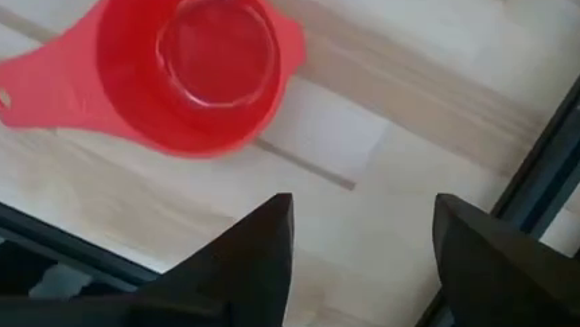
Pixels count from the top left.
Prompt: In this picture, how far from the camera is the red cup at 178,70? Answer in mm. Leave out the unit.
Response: 217

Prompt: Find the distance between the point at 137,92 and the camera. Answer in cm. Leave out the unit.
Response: 20.0

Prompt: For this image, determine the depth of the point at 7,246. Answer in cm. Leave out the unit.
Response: 26.6

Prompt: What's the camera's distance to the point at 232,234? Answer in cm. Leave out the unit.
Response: 8.2

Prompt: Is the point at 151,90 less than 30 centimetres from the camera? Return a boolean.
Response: true

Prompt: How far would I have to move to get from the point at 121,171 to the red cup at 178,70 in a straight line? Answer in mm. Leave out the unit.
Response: 69

